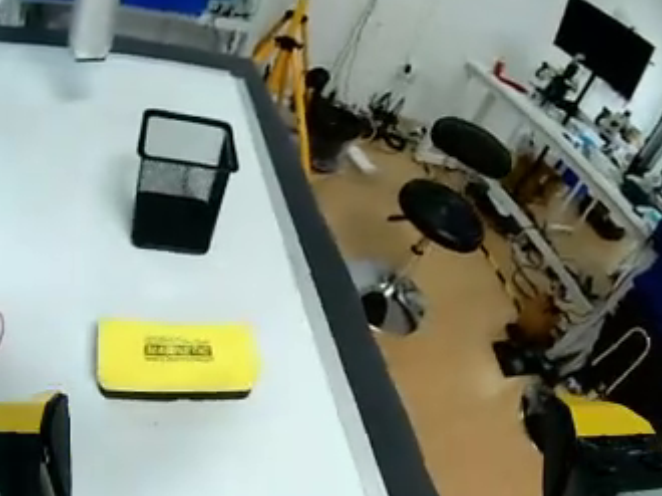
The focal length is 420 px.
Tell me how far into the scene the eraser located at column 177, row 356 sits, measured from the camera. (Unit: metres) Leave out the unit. 0.262
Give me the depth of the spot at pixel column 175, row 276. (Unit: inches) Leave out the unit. 13.3
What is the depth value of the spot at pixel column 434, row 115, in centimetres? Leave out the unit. 318.5
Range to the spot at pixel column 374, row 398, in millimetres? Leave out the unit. 334
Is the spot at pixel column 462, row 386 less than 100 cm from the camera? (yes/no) No
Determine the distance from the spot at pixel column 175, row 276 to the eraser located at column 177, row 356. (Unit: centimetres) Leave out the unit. 9.4
